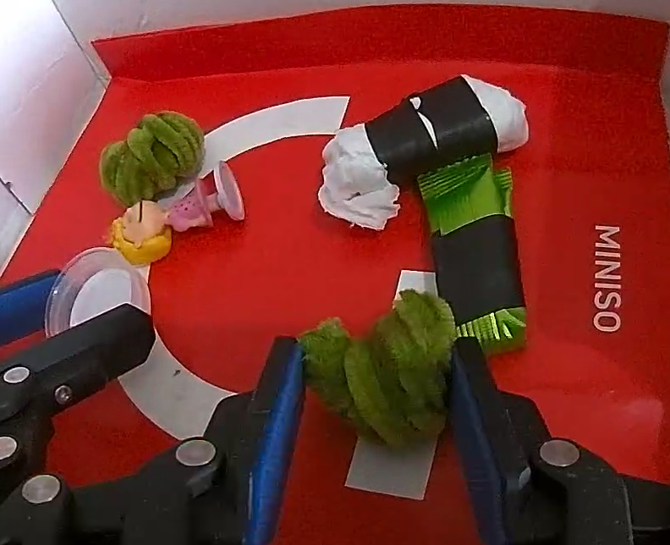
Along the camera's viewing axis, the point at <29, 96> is 8 inches out.
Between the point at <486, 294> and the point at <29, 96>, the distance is 8 inches.
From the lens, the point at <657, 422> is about 4 inches away.
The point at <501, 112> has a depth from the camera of 6 inches.
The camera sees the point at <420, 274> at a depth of 6 inches.
